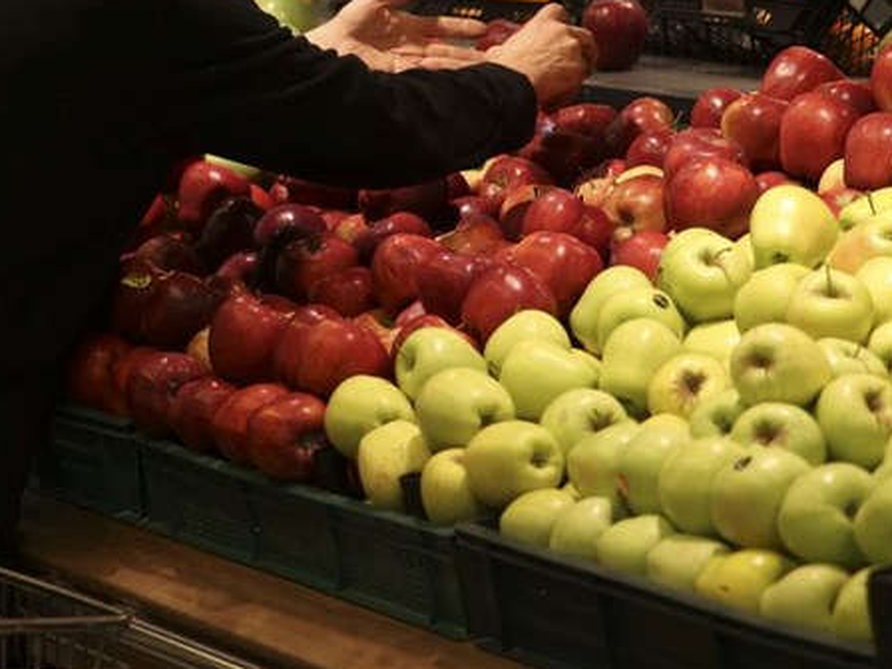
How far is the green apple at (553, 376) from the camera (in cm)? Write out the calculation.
Opposite edges: (497, 375), (598, 375)
Real size ≈ 10.7 cm
Size in pixels = 598 - 497 = 101 px
Focal length ≈ 2630 px
Distance from the camera = focal length * real size / size in pixels = 2630 * 10.7 / 101 = 278.6 cm
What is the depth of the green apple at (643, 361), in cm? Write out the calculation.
Opposite edges: (660, 321), (612, 395)
Real size ≈ 9.3 cm
Size in pixels = sqrt((660 - 612)^2 + (395 - 321)^2) = 88 px
Distance from the camera = focal length * real size / size in pixels = 2630 * 9.3 / 88 = 277.9 cm
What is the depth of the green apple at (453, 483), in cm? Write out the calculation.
Opposite edges: (454, 448), (454, 526)
Real size ≈ 8.0 cm
Size in pixels = 526 - 448 = 78 px
Distance from the camera = focal length * real size / size in pixels = 2630 * 8.0 / 78 = 269.7 cm
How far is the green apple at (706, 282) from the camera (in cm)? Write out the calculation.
Opposite edges: (659, 269), (755, 269)
Real size ≈ 10.4 cm
Size in pixels = 755 - 659 = 96 px
Distance from the camera = focal length * real size / size in pixels = 2630 * 10.4 / 96 = 284.9 cm
